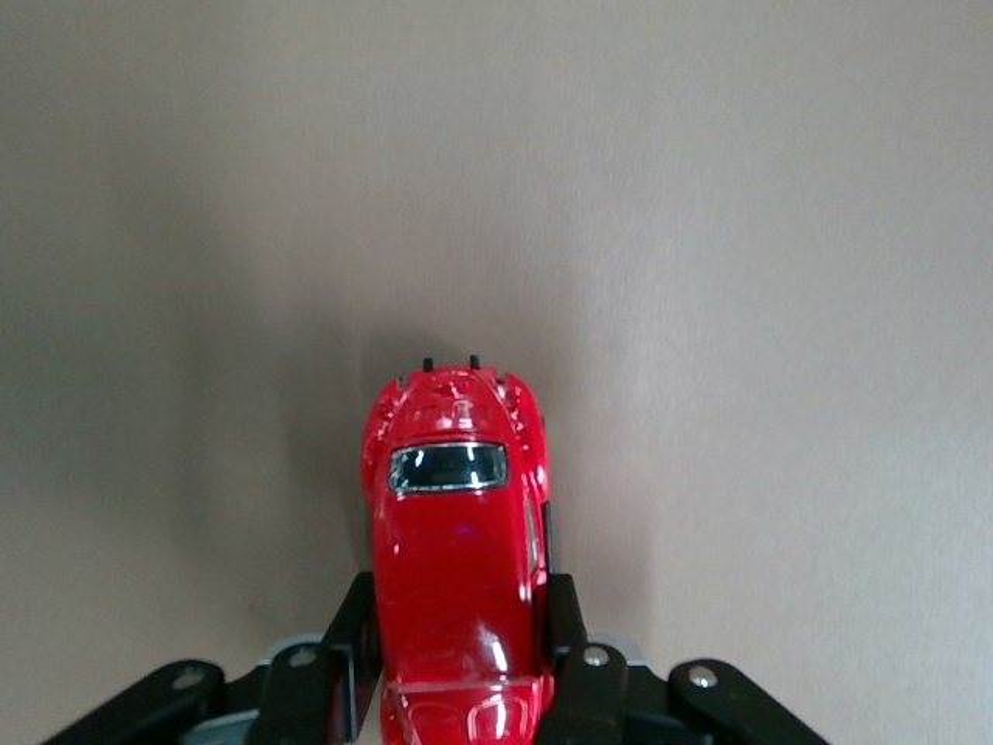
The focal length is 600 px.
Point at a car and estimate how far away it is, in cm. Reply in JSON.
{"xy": [453, 438], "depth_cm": 12.7}
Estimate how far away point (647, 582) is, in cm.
15.5
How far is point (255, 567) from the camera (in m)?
0.16
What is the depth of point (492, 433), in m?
0.13
